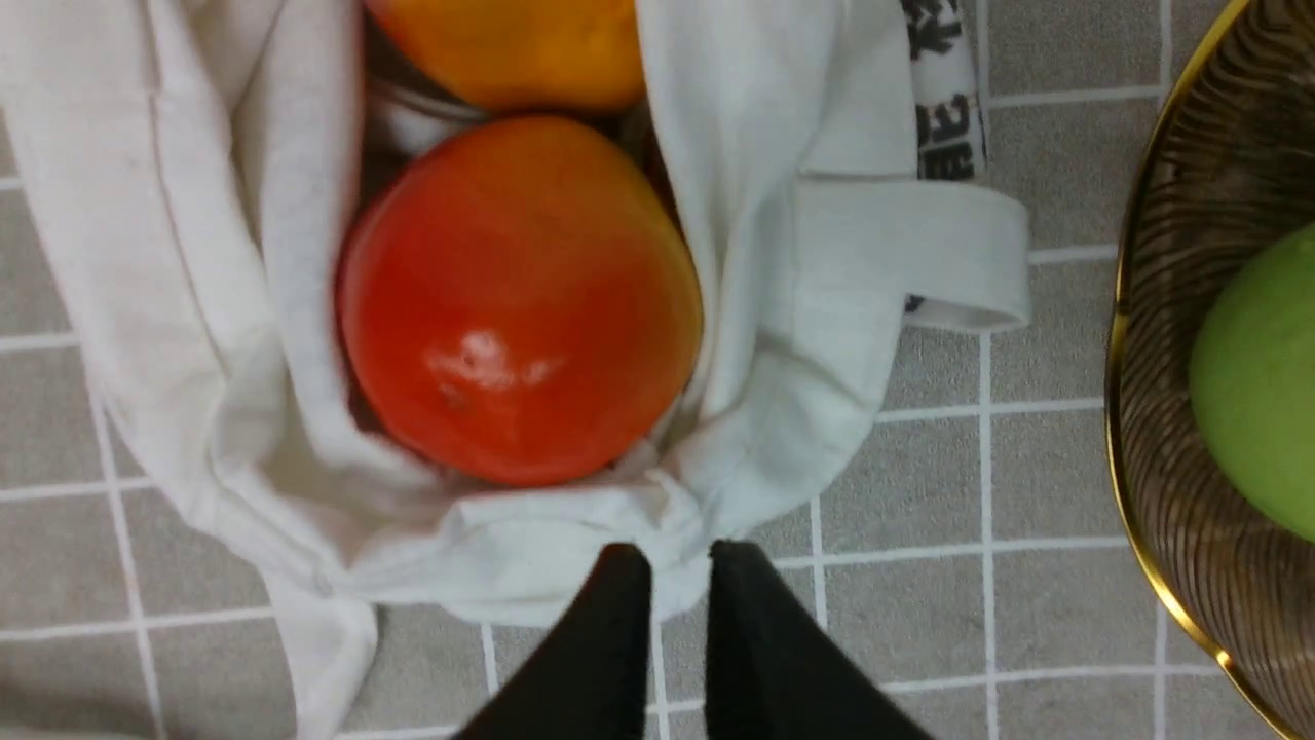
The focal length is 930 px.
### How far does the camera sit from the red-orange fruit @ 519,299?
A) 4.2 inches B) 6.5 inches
B

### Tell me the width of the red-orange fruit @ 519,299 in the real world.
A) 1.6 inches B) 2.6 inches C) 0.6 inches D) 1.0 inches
B

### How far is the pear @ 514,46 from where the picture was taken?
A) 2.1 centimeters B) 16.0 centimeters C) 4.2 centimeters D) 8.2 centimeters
B

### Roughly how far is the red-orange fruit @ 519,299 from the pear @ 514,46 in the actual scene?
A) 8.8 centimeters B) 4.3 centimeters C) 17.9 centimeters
B

